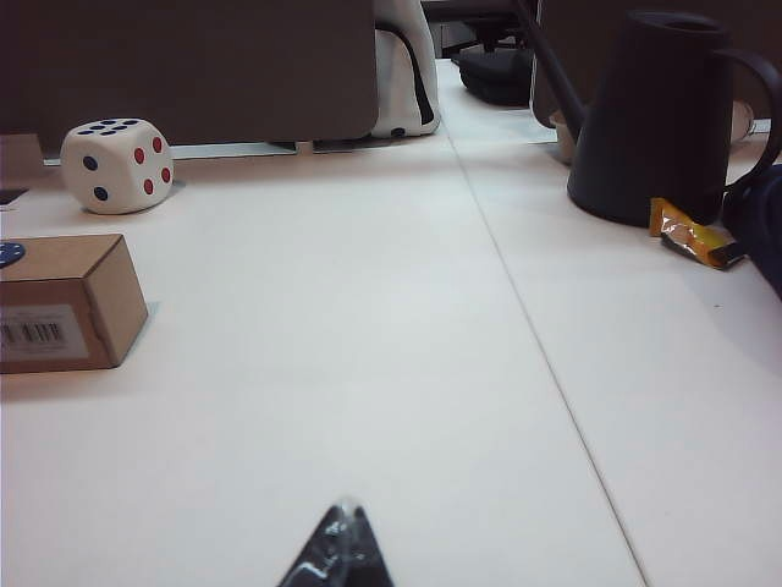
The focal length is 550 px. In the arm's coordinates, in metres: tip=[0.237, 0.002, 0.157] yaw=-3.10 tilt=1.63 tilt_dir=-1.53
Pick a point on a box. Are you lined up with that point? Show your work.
Box: at (71, 300)
Where the gripper would land, going straight down: below the image
Offset right in the image ≈ -0.197 m
Offset up in the image ≈ 0.224 m
Image right, in the arm's axes = (cos(yaw), sin(yaw)) = (cos(-3.10), sin(-3.10)) = (-0.999, -0.042)
Image up, in the arm's axes = (-sin(yaw), cos(yaw)) = (0.042, -0.999)
Move = offset right · image right + offset up · image up = -0.197 · (-0.999, -0.042) + 0.224 · (0.042, -0.999) = (0.206, -0.216) m
Goal = tip + move = (0.237, 0.002) + (0.206, -0.216) = (0.443, -0.214) m
Length of the move = √(0.206² + (-0.216)²) = 0.298 m
Lined up (within 0.02 m)? 0.298 ≥ 0.02, so no
